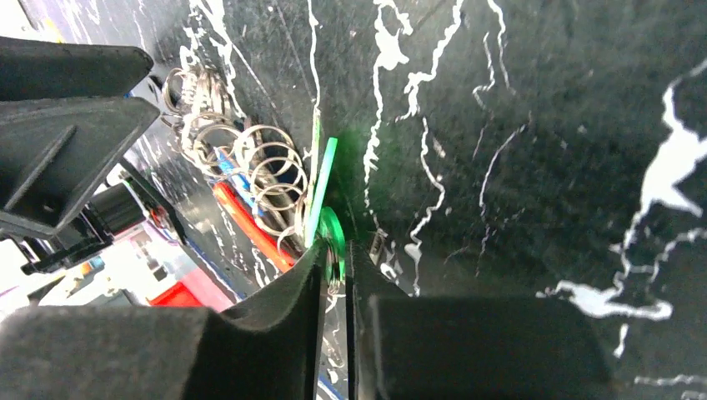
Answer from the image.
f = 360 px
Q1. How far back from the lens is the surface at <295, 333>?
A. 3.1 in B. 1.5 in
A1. A. 3.1 in

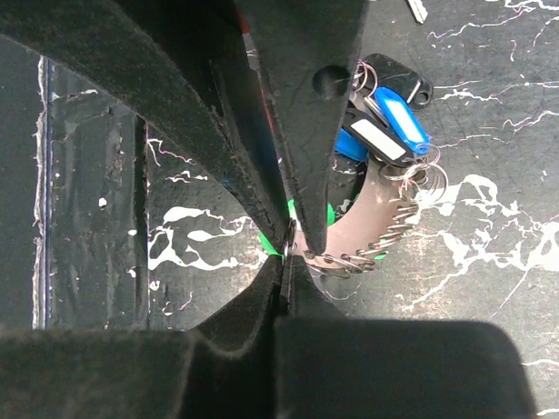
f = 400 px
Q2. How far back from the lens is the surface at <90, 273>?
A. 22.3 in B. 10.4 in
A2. B. 10.4 in

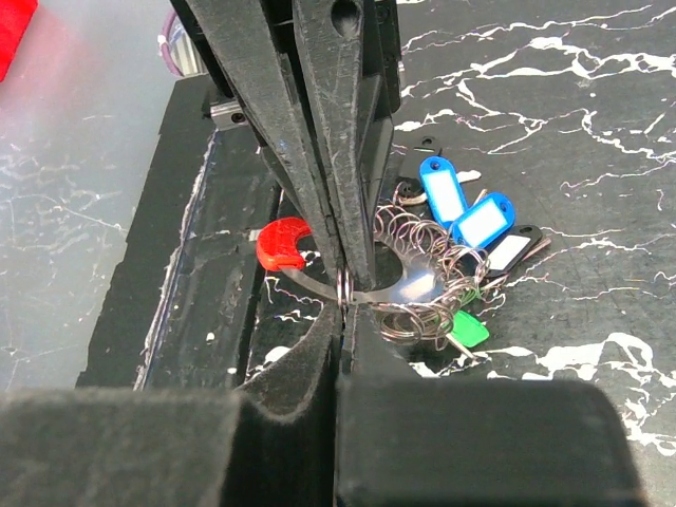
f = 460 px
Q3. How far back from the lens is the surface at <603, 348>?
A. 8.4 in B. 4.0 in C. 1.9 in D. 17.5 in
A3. A. 8.4 in

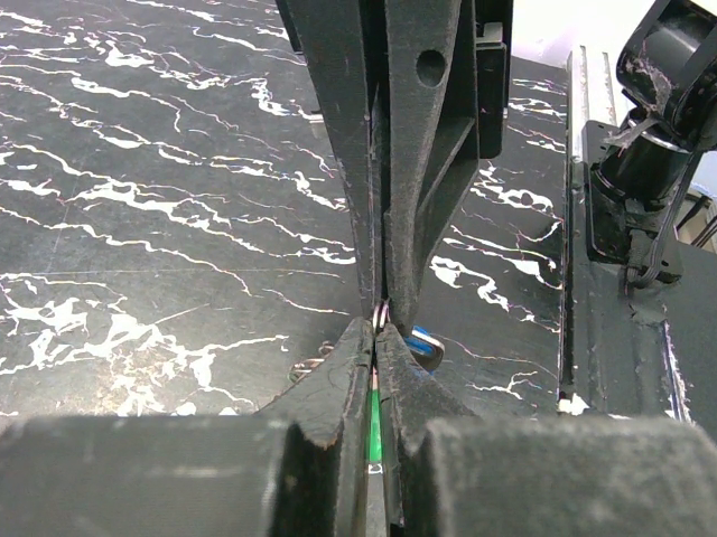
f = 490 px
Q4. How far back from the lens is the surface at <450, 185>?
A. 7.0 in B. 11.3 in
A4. A. 7.0 in

